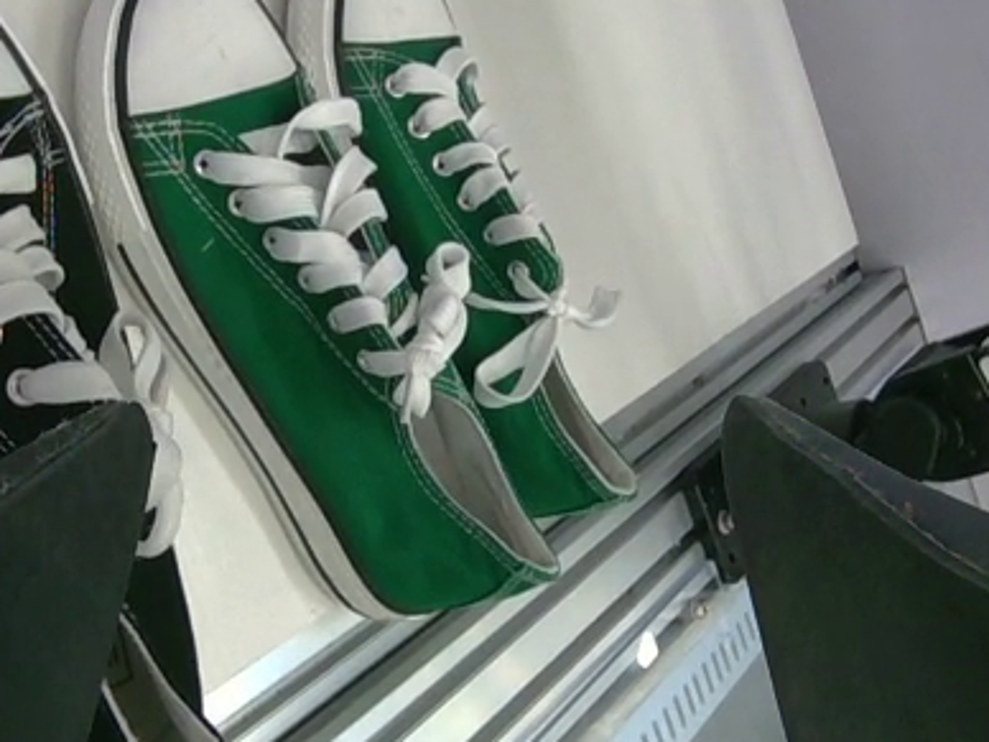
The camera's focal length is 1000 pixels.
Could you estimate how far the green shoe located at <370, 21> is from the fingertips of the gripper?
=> Roughly 0.275 metres.
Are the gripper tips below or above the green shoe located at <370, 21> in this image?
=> Below.
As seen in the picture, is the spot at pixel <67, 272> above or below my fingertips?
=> Above.
